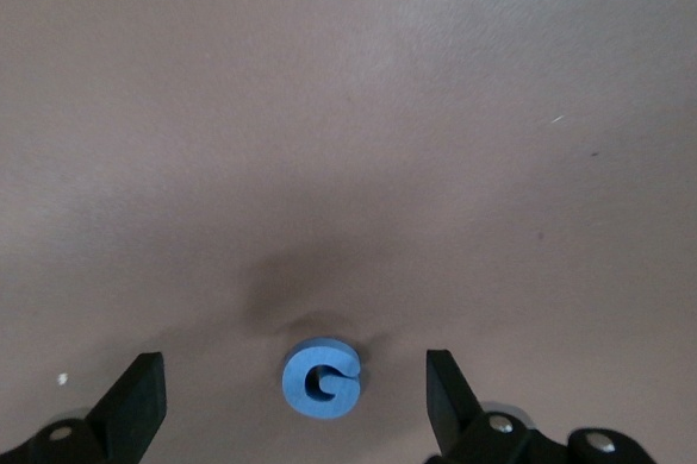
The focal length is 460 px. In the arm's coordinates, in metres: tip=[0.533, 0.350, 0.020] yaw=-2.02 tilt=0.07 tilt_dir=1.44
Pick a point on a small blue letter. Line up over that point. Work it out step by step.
Small blue letter: pixel (319, 378)
Spot straight below the gripper: (302, 332)
Error right in the picture ≈ 0.007 m
Error up in the picture ≈ -0.018 m
Picture right, in the arm's axes = (cos(yaw), sin(yaw)) = (cos(-2.02), sin(-2.02)) = (-0.434, -0.901)
Picture up, in the arm's axes = (-sin(yaw), cos(yaw)) = (0.901, -0.434)
Move = error right × picture right + error up × picture up = 0.007 × (-0.434, -0.901) + (-0.018) × (0.901, -0.434) = (-0.019, 0.002) m
Goal = tip + move = (0.533, 0.350) + (-0.019, 0.002) = (0.514, 0.352) m
Distance to move = √((-0.019)² + 0.002²) = 0.019 m
Lined up already (within 0.02 m)? 0.019 < 0.02, so yes
